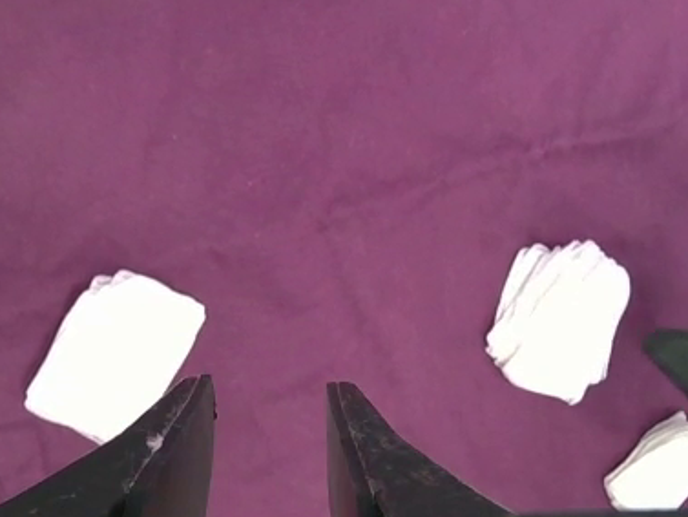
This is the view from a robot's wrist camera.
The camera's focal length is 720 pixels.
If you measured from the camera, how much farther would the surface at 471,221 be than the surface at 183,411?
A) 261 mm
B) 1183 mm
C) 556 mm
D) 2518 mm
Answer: A
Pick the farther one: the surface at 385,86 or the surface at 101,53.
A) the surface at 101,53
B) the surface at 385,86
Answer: B
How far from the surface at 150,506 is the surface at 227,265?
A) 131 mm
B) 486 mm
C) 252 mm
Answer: C
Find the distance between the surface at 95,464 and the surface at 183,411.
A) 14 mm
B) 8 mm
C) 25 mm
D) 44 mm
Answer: C
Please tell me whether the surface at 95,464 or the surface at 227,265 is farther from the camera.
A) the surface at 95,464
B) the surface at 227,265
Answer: B
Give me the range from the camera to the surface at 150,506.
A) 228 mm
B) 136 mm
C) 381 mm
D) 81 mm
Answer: D
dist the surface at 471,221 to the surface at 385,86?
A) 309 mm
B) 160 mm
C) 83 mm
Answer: C
